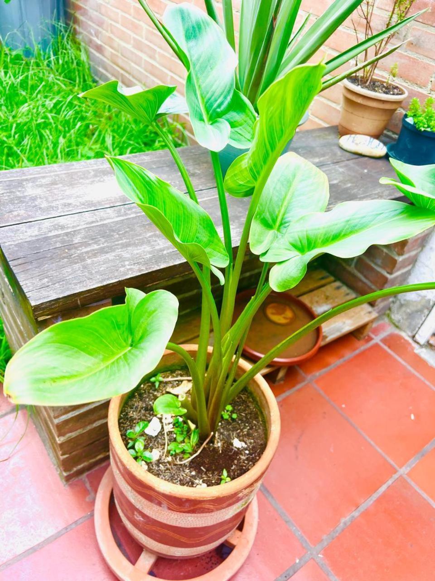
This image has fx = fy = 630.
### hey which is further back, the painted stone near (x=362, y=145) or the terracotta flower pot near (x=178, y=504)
I think the painted stone.

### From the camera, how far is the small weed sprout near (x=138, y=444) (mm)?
Somewhere near 1106 mm.

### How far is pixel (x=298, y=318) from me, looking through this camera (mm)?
Roughly 1641 mm from the viewpoint.

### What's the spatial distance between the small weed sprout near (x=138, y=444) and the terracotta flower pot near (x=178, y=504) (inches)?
5.7 in or so.

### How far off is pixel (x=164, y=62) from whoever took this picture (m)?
2.196 m from the camera.

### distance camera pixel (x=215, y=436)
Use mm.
Roughly 1153 mm.

